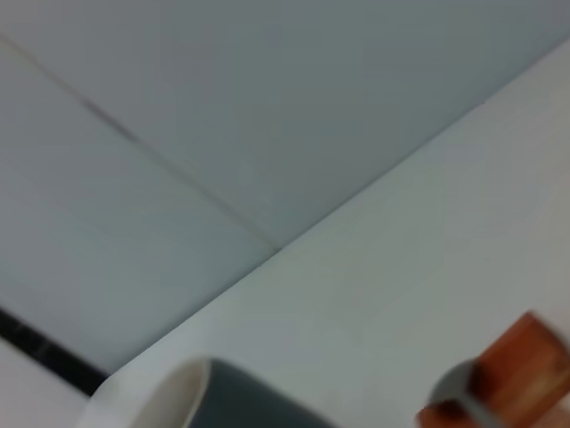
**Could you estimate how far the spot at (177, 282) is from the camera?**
About 76.1 centimeters.

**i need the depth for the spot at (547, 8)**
About 45.0 centimeters.

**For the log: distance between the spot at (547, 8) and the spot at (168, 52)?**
About 26.0 centimeters.

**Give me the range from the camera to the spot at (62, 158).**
About 68.5 centimeters.

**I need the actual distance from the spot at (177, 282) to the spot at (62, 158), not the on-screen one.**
About 16.5 centimeters.

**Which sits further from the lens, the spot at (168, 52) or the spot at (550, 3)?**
The spot at (168, 52).

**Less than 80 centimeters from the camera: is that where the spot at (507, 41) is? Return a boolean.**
True

